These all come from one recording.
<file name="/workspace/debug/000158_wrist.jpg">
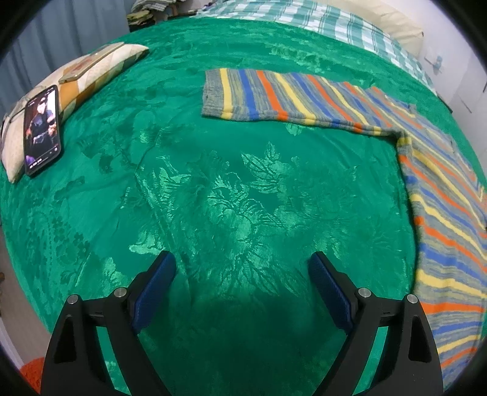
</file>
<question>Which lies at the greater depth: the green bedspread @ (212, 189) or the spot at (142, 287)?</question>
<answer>The green bedspread @ (212, 189) lies farther out.</answer>
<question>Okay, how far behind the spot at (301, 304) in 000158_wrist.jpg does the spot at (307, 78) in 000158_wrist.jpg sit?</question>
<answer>11.5 centimetres behind.</answer>
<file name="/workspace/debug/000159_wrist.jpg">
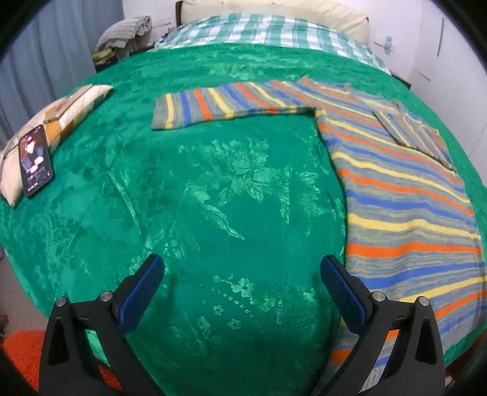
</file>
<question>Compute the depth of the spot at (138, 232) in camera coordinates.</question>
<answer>Approximately 13.7 centimetres.</answer>
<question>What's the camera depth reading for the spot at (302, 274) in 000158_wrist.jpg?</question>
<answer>About 10.6 centimetres.</answer>
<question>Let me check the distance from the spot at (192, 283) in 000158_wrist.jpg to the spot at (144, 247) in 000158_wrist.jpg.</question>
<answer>I get 3.9 centimetres.</answer>
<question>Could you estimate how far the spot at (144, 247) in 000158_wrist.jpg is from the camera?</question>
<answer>Roughly 10.7 centimetres.</answer>
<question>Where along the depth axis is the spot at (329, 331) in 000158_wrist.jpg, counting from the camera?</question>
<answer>I'd say 8.7 centimetres.</answer>
